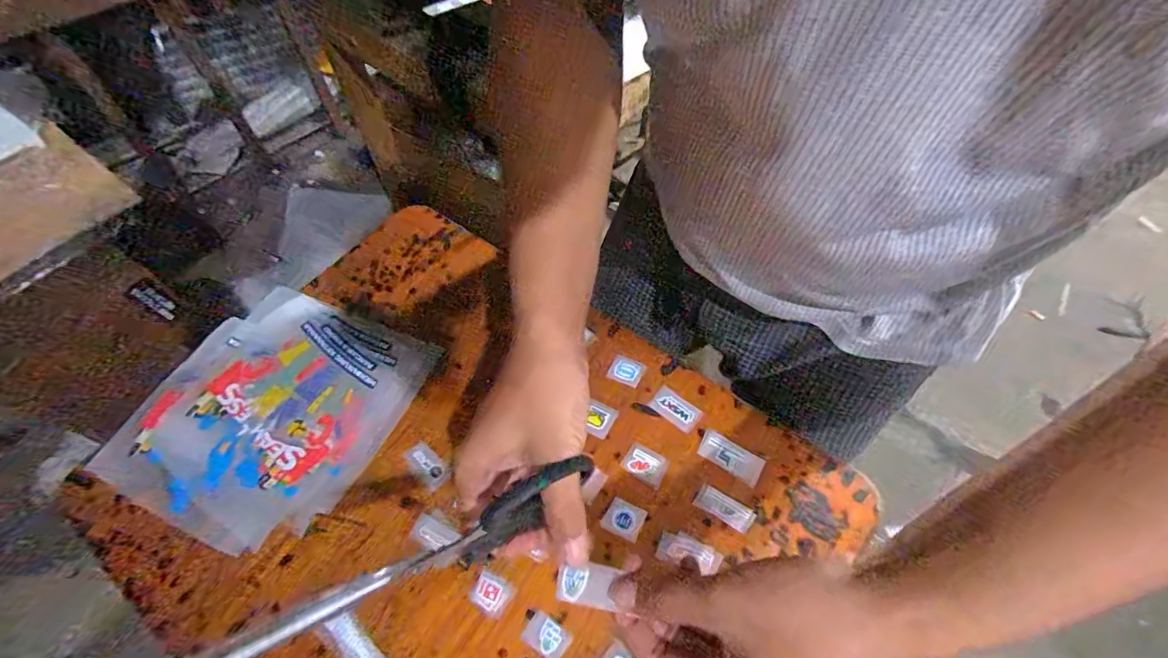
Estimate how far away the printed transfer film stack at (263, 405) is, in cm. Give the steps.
Endpoints: (85, 469), (441, 349)
Physical span ≈ 36.6 cm
Span in pixels = √((441 - 85)² + (469 - 349)²) = 376 px
Focal length ≈ 500 px
Distance from the camera = focal length · physical span / span in pixels = 500 · 36.6 / 376 = 48.7 cm
